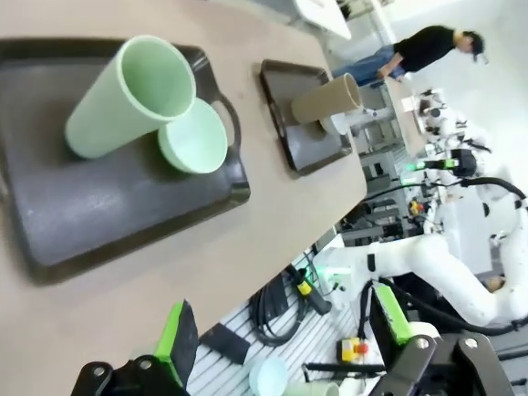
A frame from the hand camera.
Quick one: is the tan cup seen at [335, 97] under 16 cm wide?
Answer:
Yes
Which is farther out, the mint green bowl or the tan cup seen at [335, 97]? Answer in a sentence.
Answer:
Between the mint green bowl and the tan cup seen at [335, 97], the more distant from the lens is the tan cup.
